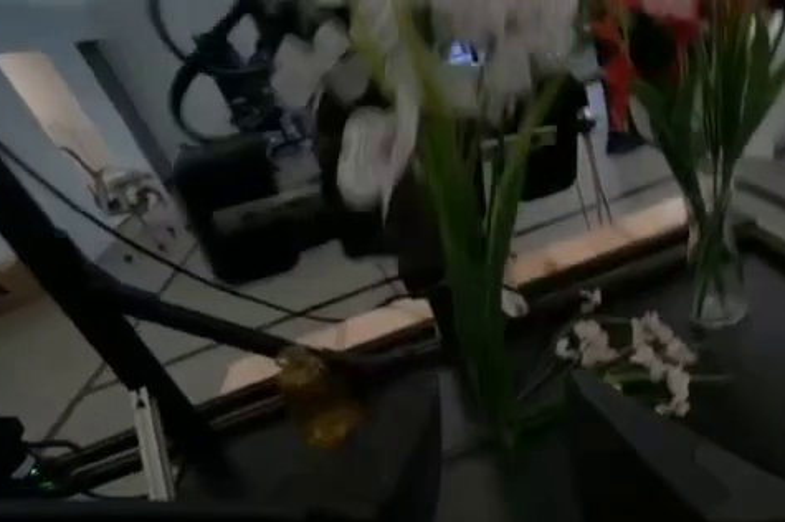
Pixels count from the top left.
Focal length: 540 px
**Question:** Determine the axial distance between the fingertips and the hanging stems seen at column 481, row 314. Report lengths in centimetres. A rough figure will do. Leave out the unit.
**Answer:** 9

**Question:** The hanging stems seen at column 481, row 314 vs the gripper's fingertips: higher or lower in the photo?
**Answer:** higher

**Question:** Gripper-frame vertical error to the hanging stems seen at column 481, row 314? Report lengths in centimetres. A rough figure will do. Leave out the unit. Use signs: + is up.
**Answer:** -2

